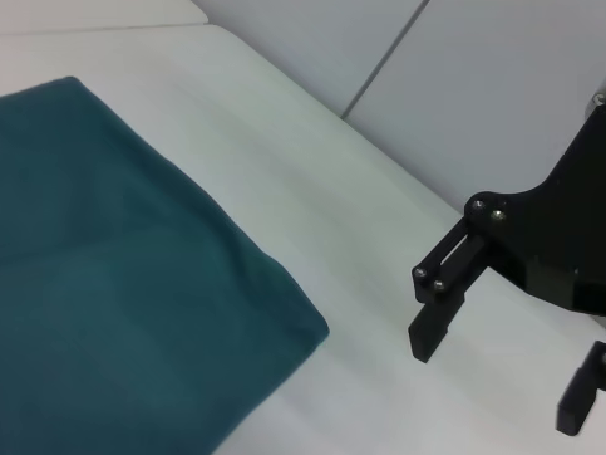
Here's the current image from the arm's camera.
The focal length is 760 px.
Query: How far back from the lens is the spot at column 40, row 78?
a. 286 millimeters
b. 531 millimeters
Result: b.
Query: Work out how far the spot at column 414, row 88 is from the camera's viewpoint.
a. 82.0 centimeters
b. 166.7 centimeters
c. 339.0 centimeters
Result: a.
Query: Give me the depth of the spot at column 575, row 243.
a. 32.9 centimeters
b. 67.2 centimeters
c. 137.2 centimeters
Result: a.
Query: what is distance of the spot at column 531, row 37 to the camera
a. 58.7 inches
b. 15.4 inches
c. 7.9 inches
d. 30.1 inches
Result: d.
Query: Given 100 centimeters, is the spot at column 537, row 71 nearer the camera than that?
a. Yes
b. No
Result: a.
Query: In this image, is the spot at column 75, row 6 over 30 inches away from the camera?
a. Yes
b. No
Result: b.
